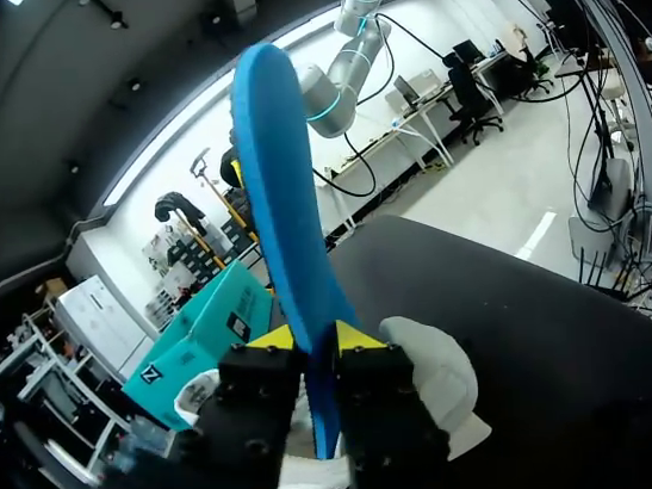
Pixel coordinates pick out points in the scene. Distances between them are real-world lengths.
> distance from the spot at x=434, y=187 to the spot at x=497, y=192? Round it. Reply in plain English.
approx 3 feet
> How far is the spot at x=359, y=301 away from the spot at x=304, y=290? Round it. Reply in plain English.
About 1 foot apart.
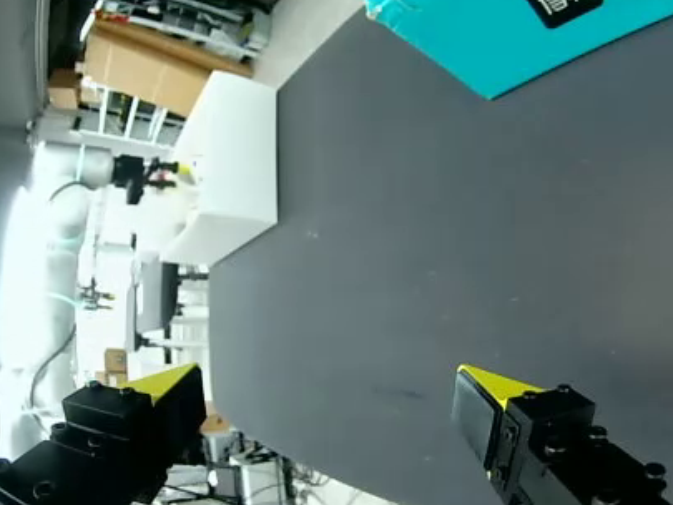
> distance from the spot at x=512, y=103 to the spot at x=93, y=369? Round it. Reply in plain English.
approx 16 feet
> How far is the spot at x=253, y=469 away from the spot at x=524, y=251? Round it. Reply in plain English.
About 6 feet apart.
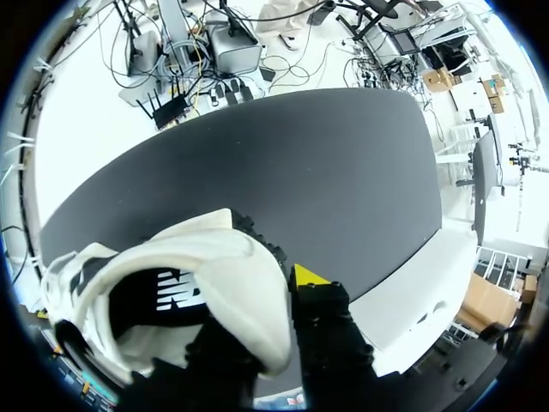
> distance from the spot at x=186, y=192 to the spot at x=343, y=74? Round it. Reply in plain English.
approx 5 feet
> How far is the spot at x=307, y=106 away from the spot at x=153, y=183? Round it. Reply in plain English.
About 1 foot apart.
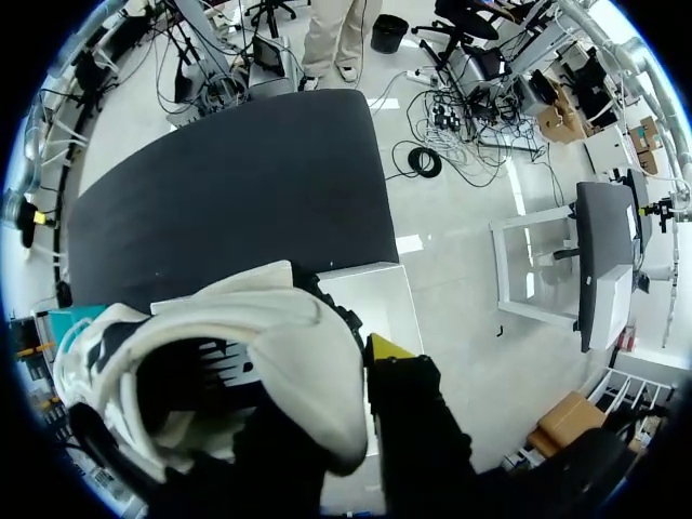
> distance from the spot at x=408, y=74 to the spot at x=475, y=203? Round it. Reply in plain English.
approx 3 feet
> How far is the spot at x=307, y=230 away from the spot at x=391, y=79? Round it. Reply in plain English.
About 5 feet apart.
